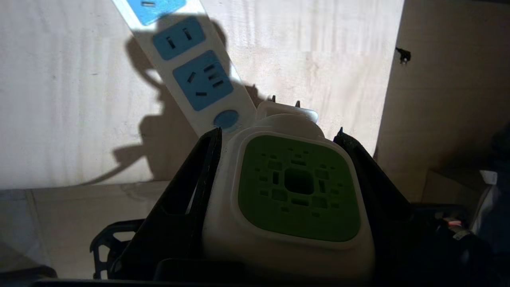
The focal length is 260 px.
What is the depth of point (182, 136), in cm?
23.2
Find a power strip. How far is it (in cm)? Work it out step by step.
Location: (169, 23)
Opposite edges: (160, 76), (220, 40)
Size in pixels = sqrt((220 - 160)^2 + (76 - 40)^2) = 70 px
True size: about 5.1 cm
Depth = focal length * true size / size in pixels = 260 * 5.1 / 70 = 18.9 cm
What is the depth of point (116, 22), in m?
0.194
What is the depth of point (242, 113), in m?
0.207
